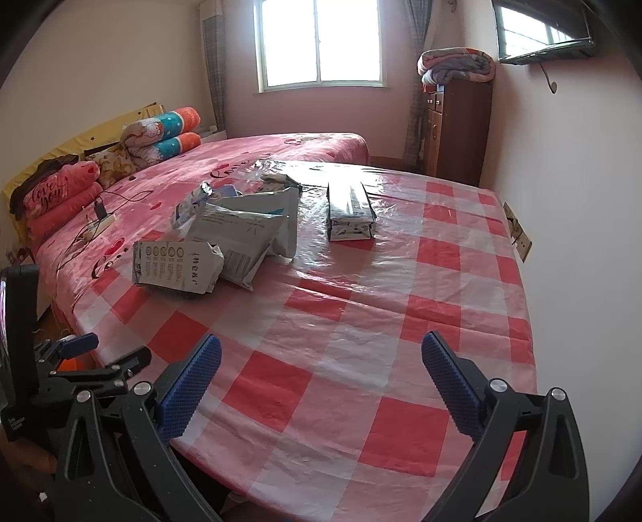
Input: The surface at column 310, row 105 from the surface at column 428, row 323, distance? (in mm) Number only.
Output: 2727
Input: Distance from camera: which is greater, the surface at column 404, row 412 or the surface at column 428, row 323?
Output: surface at column 428, row 323
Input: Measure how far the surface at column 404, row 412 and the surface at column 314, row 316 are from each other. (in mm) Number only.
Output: 118
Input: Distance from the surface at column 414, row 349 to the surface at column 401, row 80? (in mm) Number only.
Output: 2597
